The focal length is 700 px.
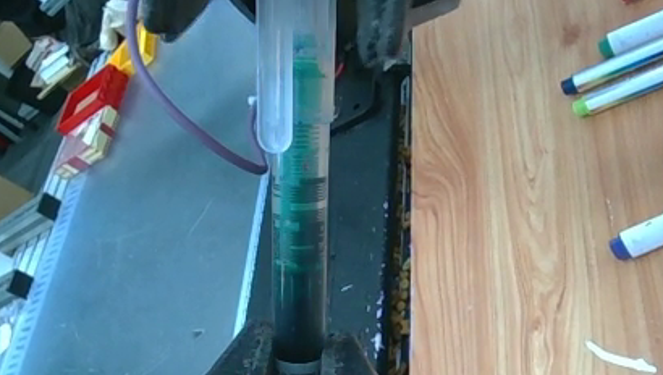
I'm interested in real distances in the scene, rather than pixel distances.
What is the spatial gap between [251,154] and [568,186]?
1.016 feet

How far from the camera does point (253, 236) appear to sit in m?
0.533

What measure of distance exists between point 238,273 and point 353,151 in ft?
0.410

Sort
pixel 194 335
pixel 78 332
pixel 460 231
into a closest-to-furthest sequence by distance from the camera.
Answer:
pixel 460 231 < pixel 194 335 < pixel 78 332

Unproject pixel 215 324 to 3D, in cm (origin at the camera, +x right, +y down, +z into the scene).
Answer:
(-8.5, 10.1, 50.5)

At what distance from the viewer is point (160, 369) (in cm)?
52.2

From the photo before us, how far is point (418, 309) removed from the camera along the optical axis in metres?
0.387

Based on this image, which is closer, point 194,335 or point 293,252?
point 293,252

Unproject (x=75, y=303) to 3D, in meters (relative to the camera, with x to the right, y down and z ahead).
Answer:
(-0.256, 0.116, 0.684)

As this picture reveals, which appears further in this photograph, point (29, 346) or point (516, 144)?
point (29, 346)

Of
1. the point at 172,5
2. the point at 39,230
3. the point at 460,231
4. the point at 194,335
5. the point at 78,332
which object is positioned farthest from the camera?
the point at 39,230

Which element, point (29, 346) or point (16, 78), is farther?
point (16, 78)

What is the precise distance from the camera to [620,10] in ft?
1.335

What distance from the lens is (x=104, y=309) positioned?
0.633 metres

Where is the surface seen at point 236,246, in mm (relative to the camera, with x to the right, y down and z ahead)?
(-74, 47, 540)

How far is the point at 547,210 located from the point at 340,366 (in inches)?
10.85

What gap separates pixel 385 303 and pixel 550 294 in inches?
4.22

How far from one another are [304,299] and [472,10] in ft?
1.375

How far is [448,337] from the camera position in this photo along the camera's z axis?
0.361 meters

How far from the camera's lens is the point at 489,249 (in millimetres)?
375

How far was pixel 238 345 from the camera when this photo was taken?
0.413 feet

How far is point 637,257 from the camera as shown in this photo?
1.031 feet

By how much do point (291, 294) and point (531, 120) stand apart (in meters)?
0.314
